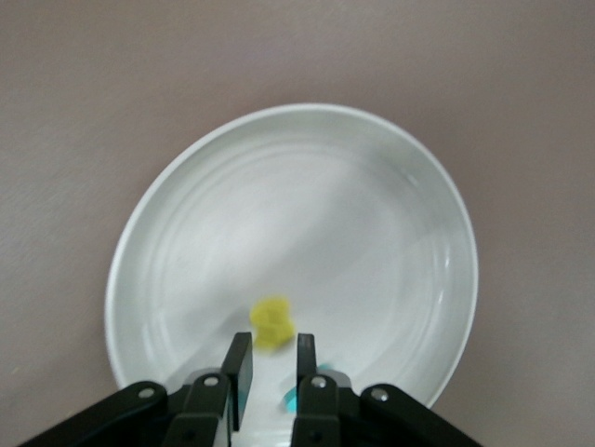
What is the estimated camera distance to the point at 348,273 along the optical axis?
0.691 ft

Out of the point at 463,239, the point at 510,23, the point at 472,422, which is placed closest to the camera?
the point at 463,239

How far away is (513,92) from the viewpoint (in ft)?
0.784

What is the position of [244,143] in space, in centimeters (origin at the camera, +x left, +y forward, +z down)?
(2.7, 17.4, -3.9)

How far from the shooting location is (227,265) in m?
0.189

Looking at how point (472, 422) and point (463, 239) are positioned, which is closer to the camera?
point (463, 239)

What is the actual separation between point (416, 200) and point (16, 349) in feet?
0.720

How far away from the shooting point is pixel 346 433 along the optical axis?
0.106 metres

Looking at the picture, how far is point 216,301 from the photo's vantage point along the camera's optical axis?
0.621 feet

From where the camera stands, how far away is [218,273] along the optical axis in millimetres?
188

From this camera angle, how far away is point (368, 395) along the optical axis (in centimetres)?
11.0

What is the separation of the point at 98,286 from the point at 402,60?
20.9cm

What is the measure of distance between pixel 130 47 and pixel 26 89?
5.0 centimetres

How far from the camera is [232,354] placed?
13.8cm

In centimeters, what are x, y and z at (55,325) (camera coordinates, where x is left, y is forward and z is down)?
(11.9, 17.3, 4.9)

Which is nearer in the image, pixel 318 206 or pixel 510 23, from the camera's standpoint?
pixel 318 206
